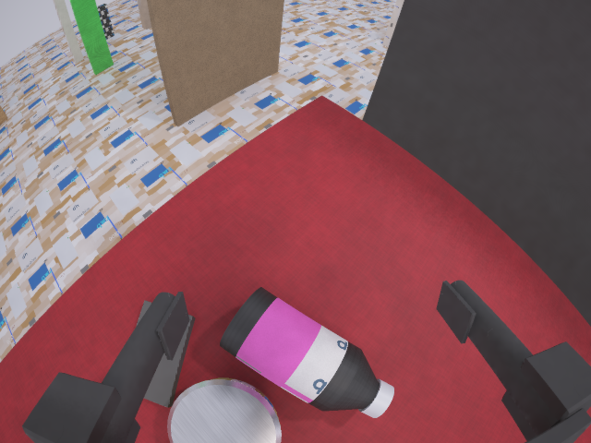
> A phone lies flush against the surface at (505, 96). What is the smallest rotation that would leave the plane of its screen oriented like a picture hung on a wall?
0°
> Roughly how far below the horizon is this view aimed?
61°
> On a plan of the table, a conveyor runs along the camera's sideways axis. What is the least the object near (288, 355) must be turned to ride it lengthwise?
33°
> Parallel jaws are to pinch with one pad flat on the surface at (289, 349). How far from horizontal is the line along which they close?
84°
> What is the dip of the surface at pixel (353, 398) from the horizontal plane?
39°
